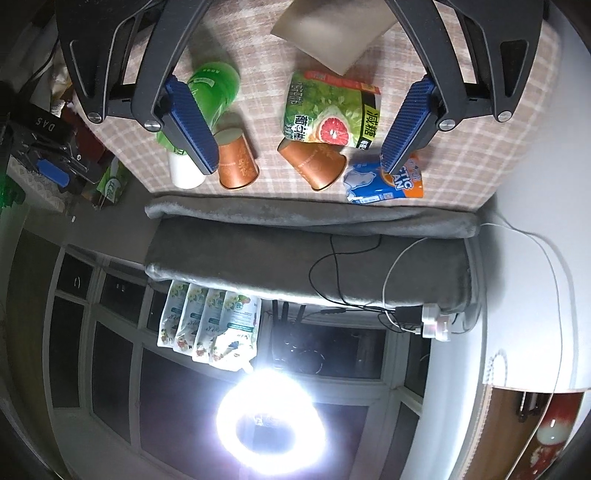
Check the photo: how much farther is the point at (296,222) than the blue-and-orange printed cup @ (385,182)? The additional distance from the camera to the point at (296,222), beyond the blue-and-orange printed cup @ (385,182), is 0.169 meters.
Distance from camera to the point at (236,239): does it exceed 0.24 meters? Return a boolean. true
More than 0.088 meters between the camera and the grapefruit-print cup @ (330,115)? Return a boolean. true
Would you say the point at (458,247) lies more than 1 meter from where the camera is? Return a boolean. false
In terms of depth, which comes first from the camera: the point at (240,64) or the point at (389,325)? Depth-wise, of the point at (240,64) and the point at (389,325), the nearer is the point at (240,64).
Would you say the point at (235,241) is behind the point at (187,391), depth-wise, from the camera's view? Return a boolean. false
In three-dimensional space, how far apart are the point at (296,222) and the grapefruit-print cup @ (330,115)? A straight line from the point at (296,222) to the grapefruit-print cup @ (330,115) would be 0.300 meters long.
